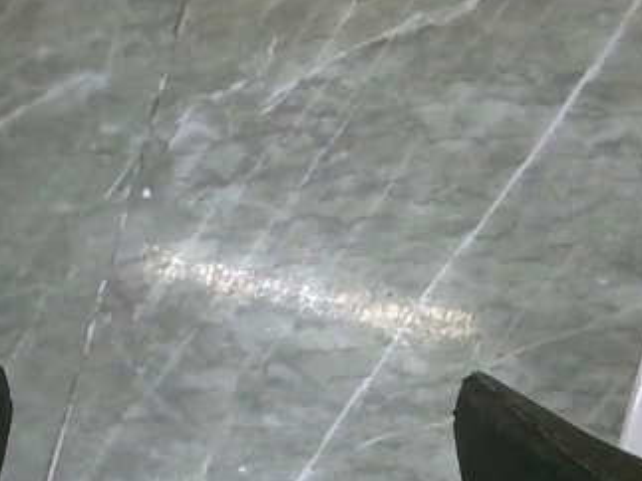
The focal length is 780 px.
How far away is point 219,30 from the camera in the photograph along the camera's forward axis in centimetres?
37.6

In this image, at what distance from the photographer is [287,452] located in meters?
0.31

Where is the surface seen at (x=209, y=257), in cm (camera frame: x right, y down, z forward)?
(-5.0, 0.8, 34.6)

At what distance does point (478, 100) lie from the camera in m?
0.32

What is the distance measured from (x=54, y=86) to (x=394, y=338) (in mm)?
226

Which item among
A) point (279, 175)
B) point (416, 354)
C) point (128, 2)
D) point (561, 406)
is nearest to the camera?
point (561, 406)

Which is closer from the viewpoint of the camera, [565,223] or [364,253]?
[565,223]

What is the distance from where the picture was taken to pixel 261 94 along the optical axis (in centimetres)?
35.9

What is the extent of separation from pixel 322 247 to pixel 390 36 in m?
0.10

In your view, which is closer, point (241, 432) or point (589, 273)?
point (589, 273)

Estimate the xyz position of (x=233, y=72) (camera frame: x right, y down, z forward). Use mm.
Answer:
(-41, -78, 367)

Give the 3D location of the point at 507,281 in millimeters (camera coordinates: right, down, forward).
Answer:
(70, 16, 301)

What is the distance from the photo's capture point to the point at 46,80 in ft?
1.33

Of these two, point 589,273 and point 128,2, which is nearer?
point 589,273

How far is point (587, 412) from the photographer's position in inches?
11.03

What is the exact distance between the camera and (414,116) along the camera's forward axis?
13.05 inches

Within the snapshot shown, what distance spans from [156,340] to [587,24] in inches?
8.67

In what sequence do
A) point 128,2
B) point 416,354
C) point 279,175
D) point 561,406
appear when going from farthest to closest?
point 128,2, point 279,175, point 416,354, point 561,406

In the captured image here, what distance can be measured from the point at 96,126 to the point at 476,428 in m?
0.30

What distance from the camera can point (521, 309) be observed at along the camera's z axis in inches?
11.69

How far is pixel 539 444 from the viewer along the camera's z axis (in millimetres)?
105

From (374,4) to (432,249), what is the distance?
115mm

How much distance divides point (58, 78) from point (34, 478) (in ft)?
0.67
